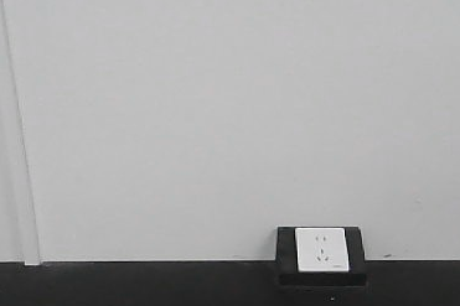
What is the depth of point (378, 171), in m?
1.035
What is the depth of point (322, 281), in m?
1.017
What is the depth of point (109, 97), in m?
0.979
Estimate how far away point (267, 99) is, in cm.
98.6
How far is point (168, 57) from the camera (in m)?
0.953
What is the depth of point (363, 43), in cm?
95.4
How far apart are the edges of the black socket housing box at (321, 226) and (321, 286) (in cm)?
10.9
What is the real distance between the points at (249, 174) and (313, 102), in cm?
15.9
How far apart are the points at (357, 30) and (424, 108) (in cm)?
17.1
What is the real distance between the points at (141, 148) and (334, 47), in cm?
34.8
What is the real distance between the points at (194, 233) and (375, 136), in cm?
35.3
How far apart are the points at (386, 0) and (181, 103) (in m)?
0.353
